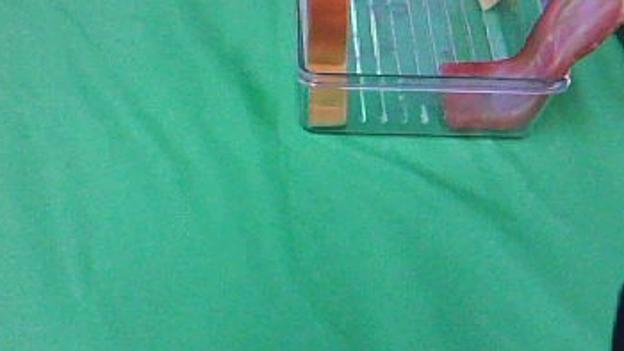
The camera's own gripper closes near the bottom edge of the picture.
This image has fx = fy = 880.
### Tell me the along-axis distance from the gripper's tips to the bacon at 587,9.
about 30.3 centimeters

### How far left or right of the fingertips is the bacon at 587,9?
right: 16.0 centimeters

